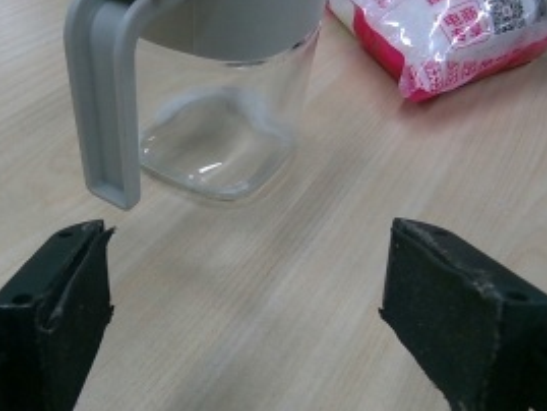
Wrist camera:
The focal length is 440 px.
From where the picture was taken, pixel (346, 17) is about 31.3cm away.
Straight-line distance, pixel (64, 383) to pixel (348, 385): 10.0cm.
Ranking pixel (348, 385) and pixel (452, 342) by depth, the farther comes out as pixel (348, 385).
The range from the camera to pixel (9, 222) is 16.8cm.
The z-distance from the camera to pixel (470, 275) is 7.8cm.
The z-distance from the camera to pixel (356, 21) is 30.2cm.
